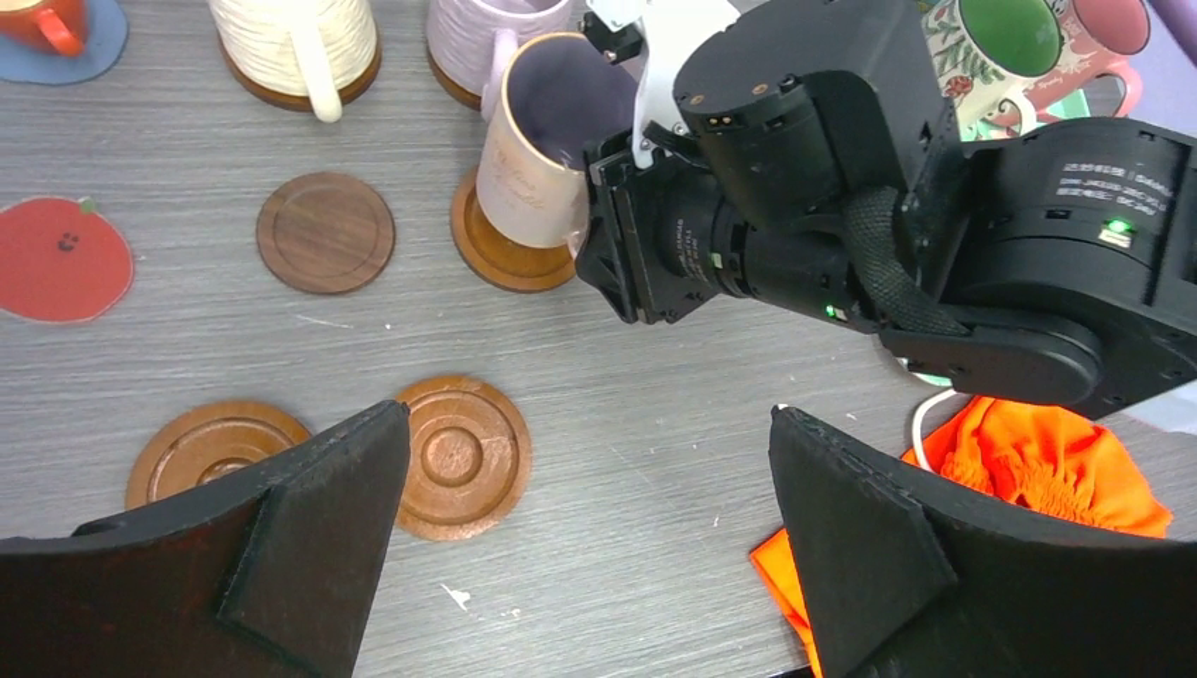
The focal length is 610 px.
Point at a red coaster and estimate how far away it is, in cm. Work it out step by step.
Location: (64, 250)
Edges: (67, 199), (67, 322)
Size in pixels = 322 - 199 = 123 px
Real size ≈ 8.1 cm
Distance from the camera = focal length · real size / size in pixels = 610 · 8.1 / 123 = 40.2 cm
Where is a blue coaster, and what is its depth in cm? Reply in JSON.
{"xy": [35, 62], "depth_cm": 39.9}
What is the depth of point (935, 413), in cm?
52.7
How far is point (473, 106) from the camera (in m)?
0.473
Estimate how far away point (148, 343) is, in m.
0.384
